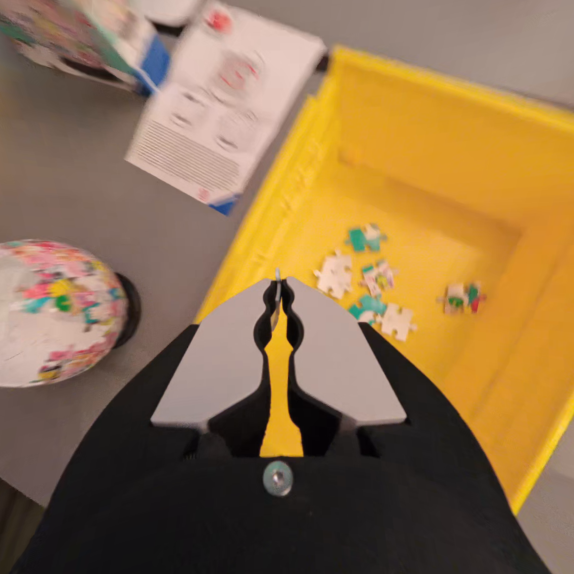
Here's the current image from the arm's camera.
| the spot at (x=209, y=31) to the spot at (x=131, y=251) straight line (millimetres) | 265 |
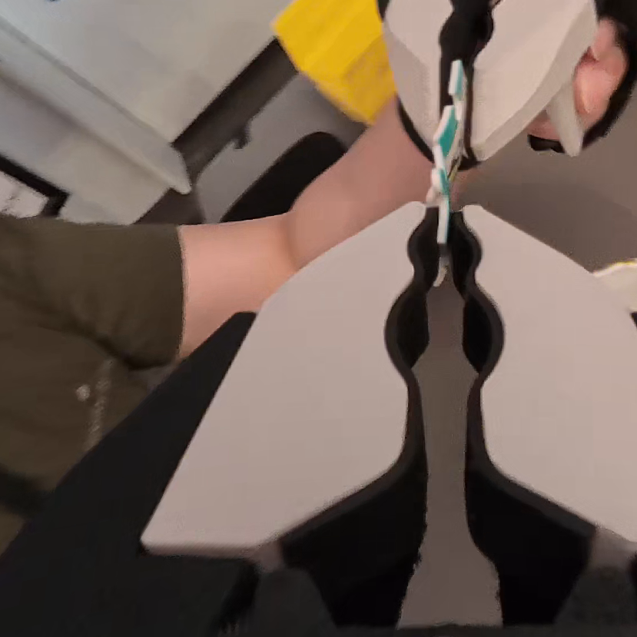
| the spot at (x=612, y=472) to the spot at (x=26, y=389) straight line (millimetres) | 403 |
